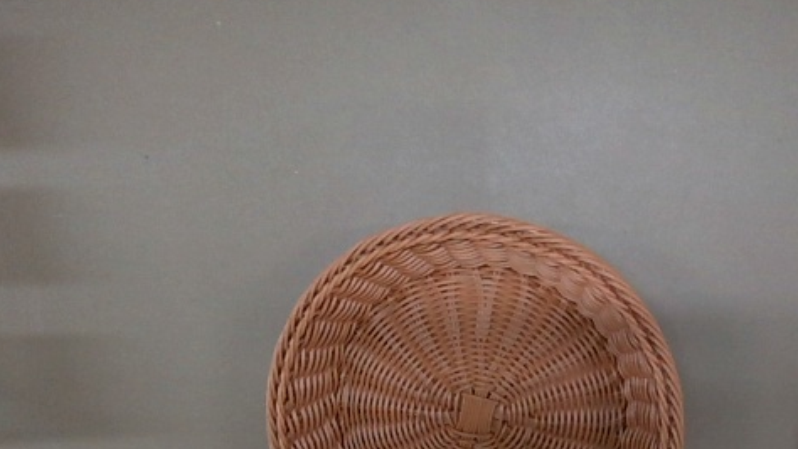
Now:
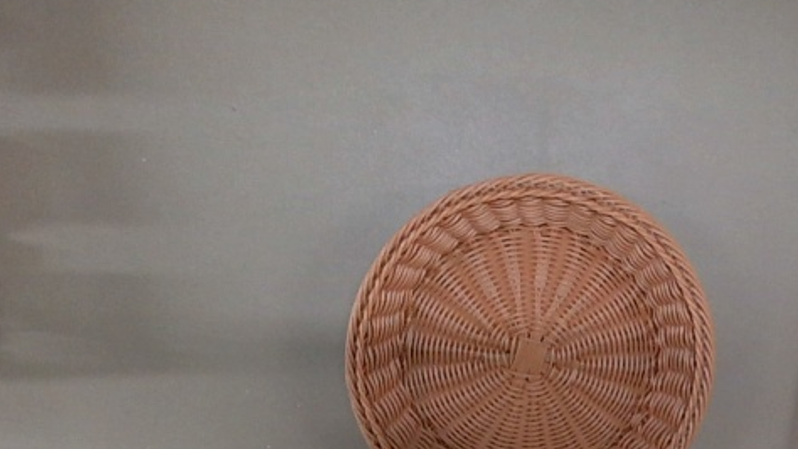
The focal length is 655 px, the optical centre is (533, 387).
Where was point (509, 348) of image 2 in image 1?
[452, 406]
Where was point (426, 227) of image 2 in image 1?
[341, 279]
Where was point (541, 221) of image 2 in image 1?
[480, 262]
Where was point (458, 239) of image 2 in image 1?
[389, 287]
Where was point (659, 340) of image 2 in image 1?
[625, 392]
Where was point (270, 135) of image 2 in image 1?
[185, 182]
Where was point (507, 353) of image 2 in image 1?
[451, 411]
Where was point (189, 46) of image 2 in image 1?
[95, 91]
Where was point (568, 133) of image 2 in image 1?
[509, 160]
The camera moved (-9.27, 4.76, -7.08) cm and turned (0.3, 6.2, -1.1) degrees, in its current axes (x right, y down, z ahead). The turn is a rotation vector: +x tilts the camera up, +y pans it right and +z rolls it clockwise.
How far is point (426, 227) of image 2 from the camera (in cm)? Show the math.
Match in image 1: (341, 279)
Lens distortion: small
Without the rotation = (341, 279) rotated by (-0.3, -6.2, 1.1) degrees = (264, 274)
Parallax in x = 264 − 426 = -162 px
Pixels from centre = 264 − 533 = -269 px
Depth = (focal length × move right − pixels from centre × move ahead) ÷ parallax = (655 × (-9.27) − (-269) × (-7.08)) ÷ (-162) = (-6071.85 − 1904.52) ÷ (-162) = -7976.37 ÷ (-162) = 49.2 cm
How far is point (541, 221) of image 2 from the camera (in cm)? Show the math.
Match in image 1: (480, 262)
Lens distortion: small
Without the rotation = (480, 262) rotated by (-0.3, -6.2, 1.1) degrees = (410, 262)
Parallax in x = 410 − 541 = -131 px
Pixels from centre = 410 − 533 = -123 px
Depth = (focal length × move right − pixels from centre × move ahead) ÷ parallax = (655 × (-9.27) − (-123) × (-7.08)) ÷ (-131) = (-6071.85 − 870.84) ÷ (-131) = -6942.69 ÷ (-131) = 53.0 cm
